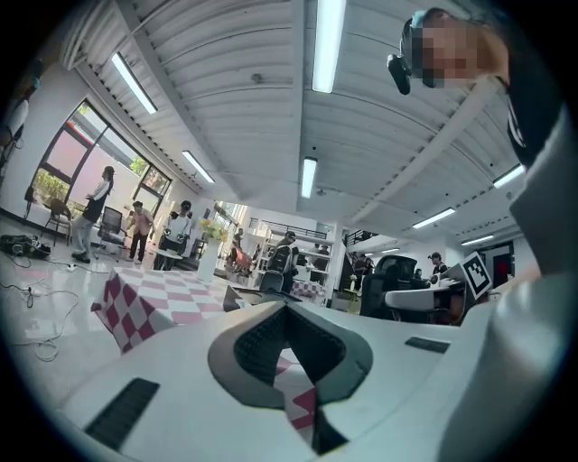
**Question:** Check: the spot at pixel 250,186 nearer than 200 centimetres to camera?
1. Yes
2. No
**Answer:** 2

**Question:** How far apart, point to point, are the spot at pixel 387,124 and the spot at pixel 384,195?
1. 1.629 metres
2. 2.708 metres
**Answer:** 1

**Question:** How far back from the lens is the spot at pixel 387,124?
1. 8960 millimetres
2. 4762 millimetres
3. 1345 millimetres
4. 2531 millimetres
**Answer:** 3

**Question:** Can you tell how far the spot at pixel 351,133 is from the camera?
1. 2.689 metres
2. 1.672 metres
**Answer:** 2

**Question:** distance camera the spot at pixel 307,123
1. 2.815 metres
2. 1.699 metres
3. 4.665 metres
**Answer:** 2

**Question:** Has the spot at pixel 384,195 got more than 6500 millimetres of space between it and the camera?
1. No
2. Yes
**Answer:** 1

